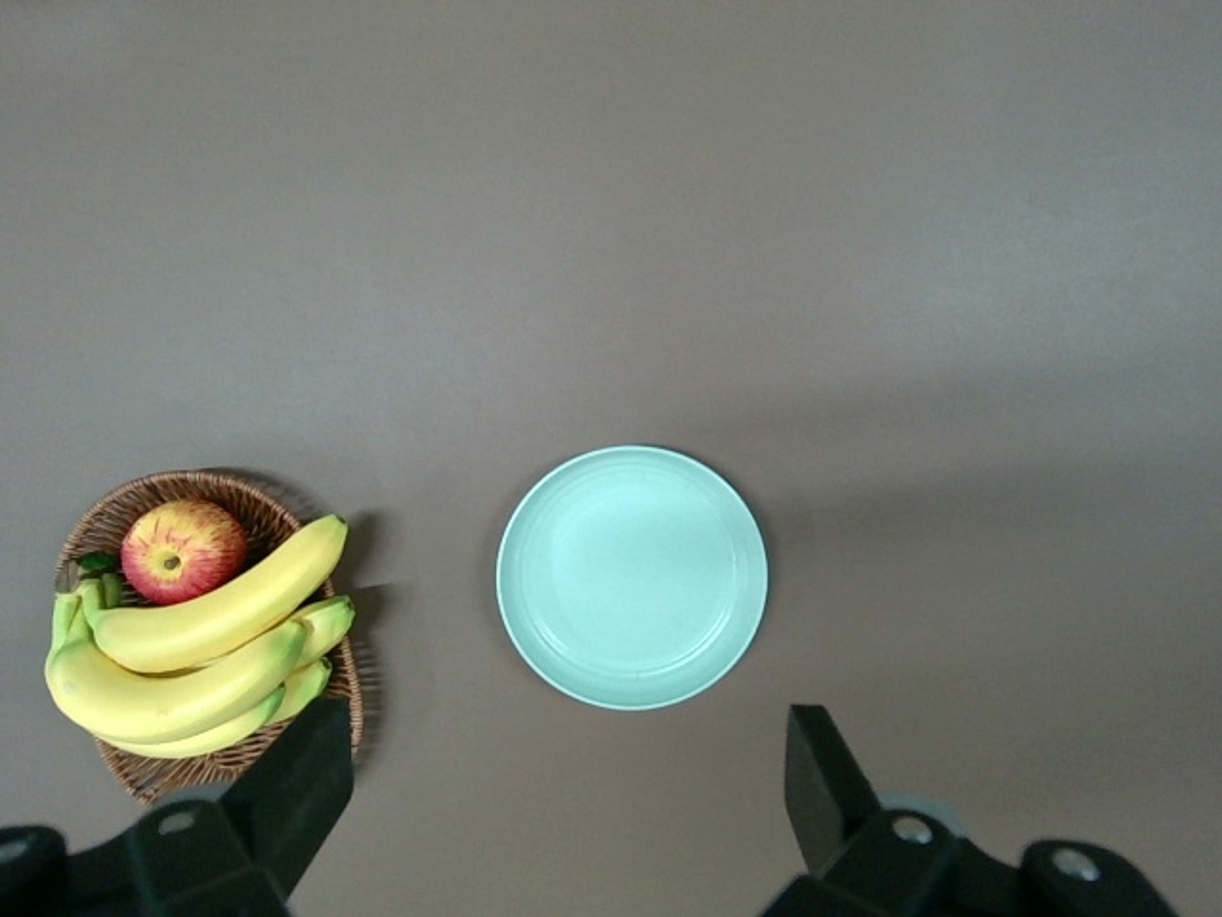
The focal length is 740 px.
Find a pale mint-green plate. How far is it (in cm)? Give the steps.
Position in the image: (634, 562)
Edge pixels: (497, 576), (766, 576)
Apparent span = 766 - 497 = 269 px
Physical span: about 20.1 cm
Distance from the camera = focal length * physical span / apparent span = 740 * 20.1 / 269 = 55.3 cm
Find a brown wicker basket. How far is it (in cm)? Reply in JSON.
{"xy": [264, 516], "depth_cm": 53.4}
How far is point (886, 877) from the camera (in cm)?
9.4
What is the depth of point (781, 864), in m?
0.591
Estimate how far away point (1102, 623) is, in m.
0.572
